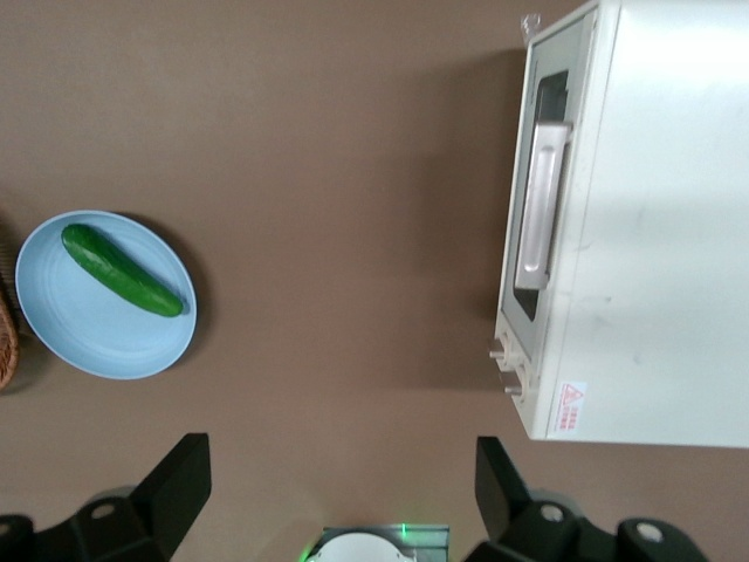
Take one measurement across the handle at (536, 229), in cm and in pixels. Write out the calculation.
Physical size ≈ 13.1 cm
Edge pixels: (528, 288), (553, 123)
Size in pixels = √((553 − 528)² + (288 − 123)²) = 167 px
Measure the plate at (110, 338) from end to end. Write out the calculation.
Physical size ≈ 22.8 cm
Edge pixels: (38, 227), (174, 362)
Size in pixels = √((174 − 38)² + (362 − 227)²) = 192 px
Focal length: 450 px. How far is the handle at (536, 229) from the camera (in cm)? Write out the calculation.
Distance from the camera = focal length × physical size ÷ size in pixels = 450 × 13.1 ÷ 167 = 35.3 cm
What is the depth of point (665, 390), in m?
0.388
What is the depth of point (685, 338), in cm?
37.1
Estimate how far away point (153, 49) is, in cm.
49.2
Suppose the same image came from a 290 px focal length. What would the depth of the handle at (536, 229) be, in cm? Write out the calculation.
Distance from the camera = focal length × physical size ÷ size in pixels = 290 × 13.1 ÷ 167 = 22.7 cm
